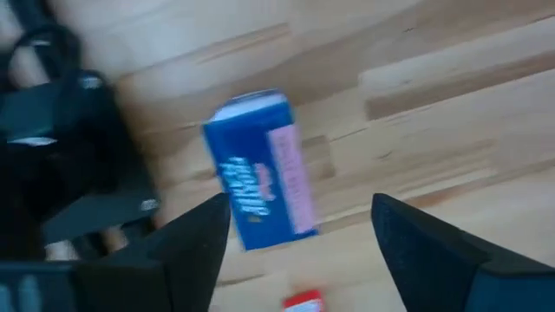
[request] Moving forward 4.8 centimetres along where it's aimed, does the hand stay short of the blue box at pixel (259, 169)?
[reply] no
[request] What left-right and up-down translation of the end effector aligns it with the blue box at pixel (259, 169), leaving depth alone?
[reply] left 2.0 centimetres, up 0.4 centimetres
